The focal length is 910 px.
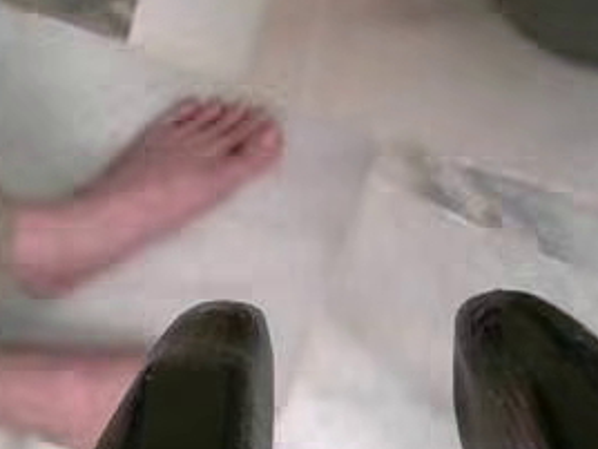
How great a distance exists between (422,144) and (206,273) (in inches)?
7.68

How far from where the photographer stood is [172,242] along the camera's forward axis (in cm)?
72.4

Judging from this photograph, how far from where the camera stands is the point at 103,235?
67.8cm

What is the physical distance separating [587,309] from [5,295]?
46.4cm

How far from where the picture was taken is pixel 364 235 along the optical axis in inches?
27.02

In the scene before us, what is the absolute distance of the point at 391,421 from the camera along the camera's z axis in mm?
662

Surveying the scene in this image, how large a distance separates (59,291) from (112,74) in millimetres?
185

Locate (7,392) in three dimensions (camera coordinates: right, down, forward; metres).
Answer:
(-0.220, 0.126, 0.675)

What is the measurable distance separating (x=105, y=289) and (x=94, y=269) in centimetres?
3.6

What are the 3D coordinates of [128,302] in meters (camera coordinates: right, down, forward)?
(-0.138, 0.063, 0.726)

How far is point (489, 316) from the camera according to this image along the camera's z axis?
91 millimetres

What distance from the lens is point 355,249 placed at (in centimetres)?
68.7

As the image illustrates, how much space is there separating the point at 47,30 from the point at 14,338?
0.265m

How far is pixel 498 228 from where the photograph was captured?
26.12 inches

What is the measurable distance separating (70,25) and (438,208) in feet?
1.155

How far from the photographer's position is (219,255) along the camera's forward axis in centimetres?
71.2

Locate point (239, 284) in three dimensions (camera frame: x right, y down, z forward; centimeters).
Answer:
(-4.7, 4.7, 70.5)

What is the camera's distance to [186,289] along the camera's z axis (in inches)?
28.14
